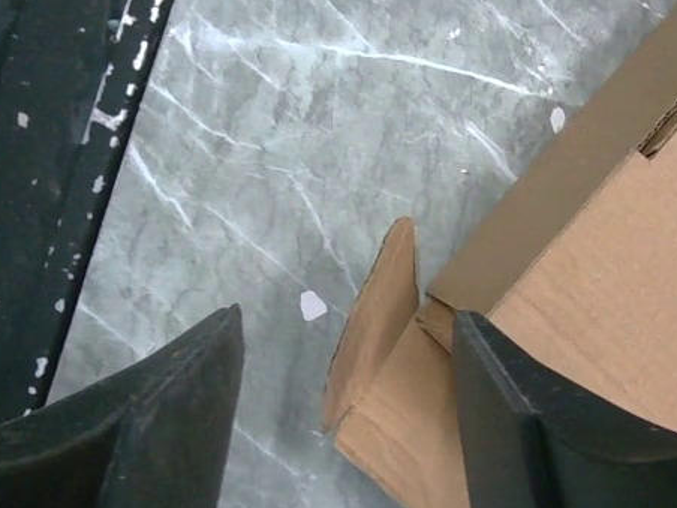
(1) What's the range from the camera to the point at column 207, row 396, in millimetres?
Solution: 113
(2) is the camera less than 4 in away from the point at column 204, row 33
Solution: no
